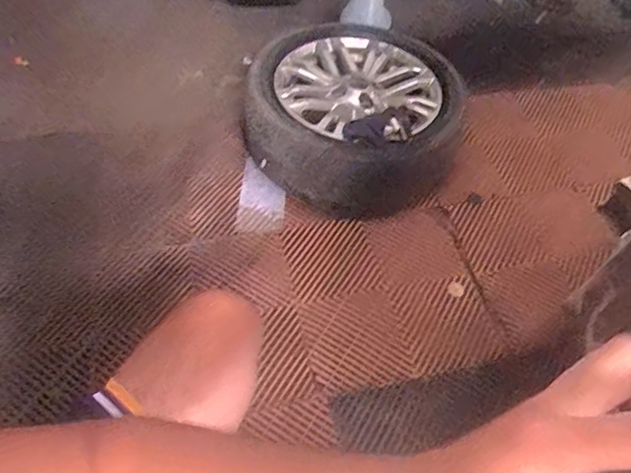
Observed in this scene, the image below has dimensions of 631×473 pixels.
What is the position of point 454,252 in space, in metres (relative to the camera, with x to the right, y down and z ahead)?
(0.329, 0.038, 1.164)

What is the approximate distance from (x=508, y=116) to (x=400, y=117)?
0.559m

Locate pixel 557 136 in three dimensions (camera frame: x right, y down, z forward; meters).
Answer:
(0.715, -0.295, 1.458)

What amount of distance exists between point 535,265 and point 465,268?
0.168 metres

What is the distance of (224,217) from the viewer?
117.5 cm

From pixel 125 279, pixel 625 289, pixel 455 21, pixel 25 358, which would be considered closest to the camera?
pixel 625 289

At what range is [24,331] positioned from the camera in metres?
0.967

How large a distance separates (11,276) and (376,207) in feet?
2.623

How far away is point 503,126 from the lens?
1.436 metres

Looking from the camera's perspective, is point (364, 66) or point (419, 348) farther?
point (364, 66)

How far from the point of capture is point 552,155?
1.395m

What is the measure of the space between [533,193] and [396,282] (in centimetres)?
49.9

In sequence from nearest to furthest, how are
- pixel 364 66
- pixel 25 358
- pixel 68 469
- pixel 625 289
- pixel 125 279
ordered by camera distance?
pixel 68 469, pixel 625 289, pixel 25 358, pixel 125 279, pixel 364 66

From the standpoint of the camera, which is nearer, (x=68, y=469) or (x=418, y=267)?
(x=68, y=469)

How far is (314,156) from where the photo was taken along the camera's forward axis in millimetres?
1081

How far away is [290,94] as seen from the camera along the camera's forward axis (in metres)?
1.183

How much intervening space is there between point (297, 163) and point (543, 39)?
52.17 inches

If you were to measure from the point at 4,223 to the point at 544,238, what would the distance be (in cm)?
124.5

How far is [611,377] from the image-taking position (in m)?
0.216

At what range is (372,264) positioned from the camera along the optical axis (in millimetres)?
1104

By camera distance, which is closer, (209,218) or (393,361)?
(393,361)

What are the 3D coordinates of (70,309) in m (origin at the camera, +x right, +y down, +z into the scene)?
(-0.500, 0.148, 1.005)

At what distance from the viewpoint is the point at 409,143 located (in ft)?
3.570
